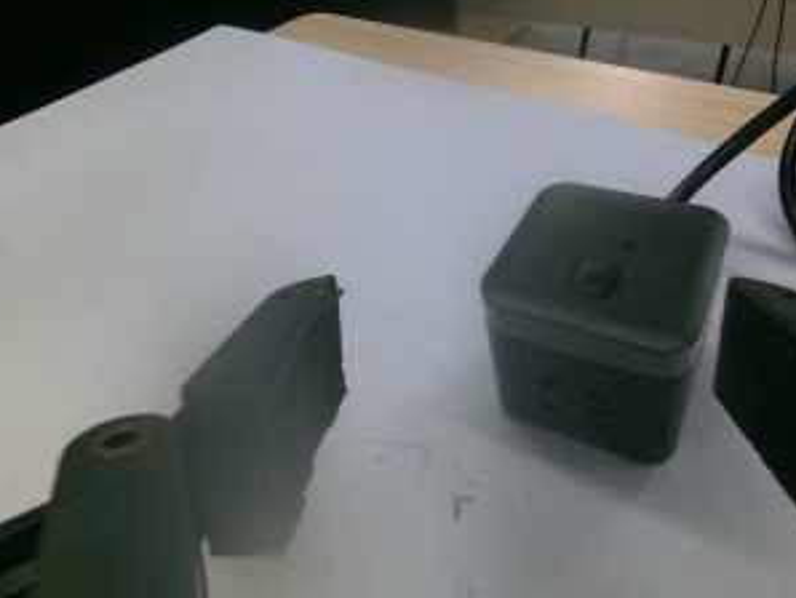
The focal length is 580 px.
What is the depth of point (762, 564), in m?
0.152
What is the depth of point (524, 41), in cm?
161.8
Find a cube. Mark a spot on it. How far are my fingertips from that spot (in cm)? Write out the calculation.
Where the fingertips would meet: at (523, 311), depth ≈ 11.2 cm
Cube: at (605, 311), depth ≈ 14.8 cm
Ahead = object depth - fingertip depth = 14.8 - 11.2 = 3.6 cm
Right of the fingertips ≈ 2.4 cm
Down from the fingertips ≈ 0.2 cm
Total distance = sqrt(ahead^2 + right^2 + down^2) = sqrt(3.6^2 + 2.4^2 + 0.2^2) = 4.3 cm
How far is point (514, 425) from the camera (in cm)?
19.2
